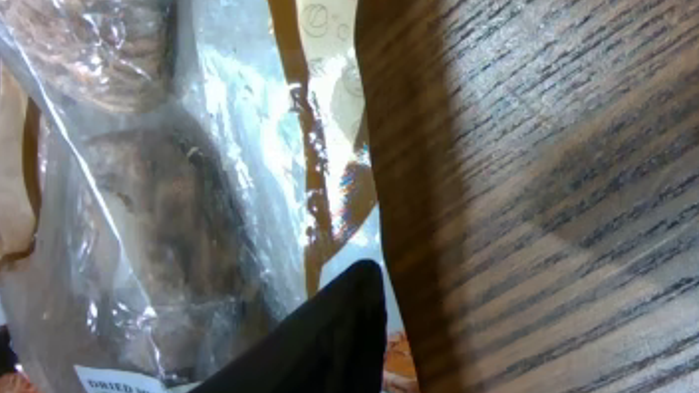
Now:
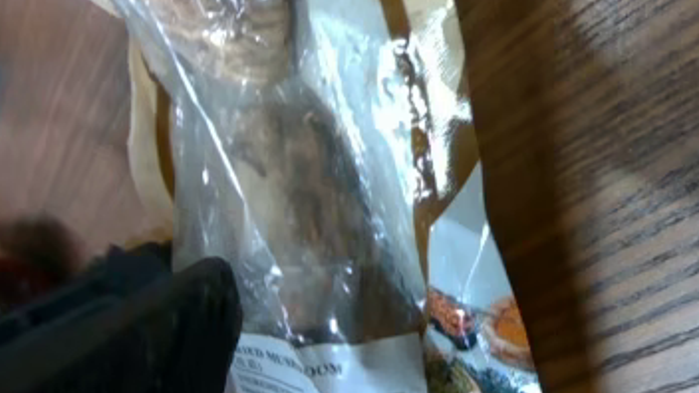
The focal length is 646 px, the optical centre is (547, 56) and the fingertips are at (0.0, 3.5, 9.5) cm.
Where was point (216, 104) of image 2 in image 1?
[80, 129]
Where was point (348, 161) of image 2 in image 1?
[233, 197]
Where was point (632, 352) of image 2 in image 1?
[533, 358]
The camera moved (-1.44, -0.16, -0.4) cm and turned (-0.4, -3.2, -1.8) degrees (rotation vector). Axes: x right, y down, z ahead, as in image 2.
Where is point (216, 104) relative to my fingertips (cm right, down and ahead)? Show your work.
In image 1: (80, 129)
Lens distortion: small
With the camera's turn undone = (80, 129) rotated by (0.4, 3.2, 1.8) degrees = (131, 108)
Parallax in x = 131 - 216 = -85 px
Pixels from centre = 131 - 547 = -416 px
Depth = (focal length * move right - pixels from centre * move ahead) / parallax = (646 * (-1.44) - (-416) * (-0.4)) / (-85) = (-930.24 - 166.4) / (-85) = -1096.64 / (-85) = 12.9 cm
Right of the camera = (x - centre x) * depth / focal length = (216 - 547) * 12.9 / 646 = -6.6 cm
Down from the camera = (y - centre y) * depth / focal length = (104 - 56) * 12.9 / 646 = 1.0 cm
Offset = (right, down, depth) - fingertips = (-6.6, 1.0, 12.9) - (0.0, 3.5, 9.5) = (-6.6, -2.5, 3.4) cm
If I closed now, would that point be between the fingertips? no
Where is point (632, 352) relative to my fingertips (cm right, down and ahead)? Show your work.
In image 1: (533, 358)
Lens distortion: small
With the camera's turn undone = (533, 358) rotated by (0.4, 3.2, 1.8) degrees = (560, 352)
Parallax in x = 560 - 632 = -72 px
Pixels from centre = 560 - 547 = 13 px
Depth = (focal length * move right - pixels from centre * move ahead) / parallax = (646 * (-1.44) - 13 * (-0.4)) / (-72) = (-930.24 - (-5.2)) / (-72) = -925.04 / (-72) = 12.8 cm
Right of the camera = (x - centre x) * depth / focal length = (632 - 547) * 12.8 / 646 = 1.7 cm
Down from the camera = (y - centre y) * depth / focal length = (352 - 56) * 12.8 / 646 = 5.9 cm
Offset = (right, down, depth) - fingertips = (1.7, 5.9, 12.8) - (0.0, 3.5, 9.5) = (1.7, 2.4, 3.3) cm
If I closed now, would that point be between the fingertips? no
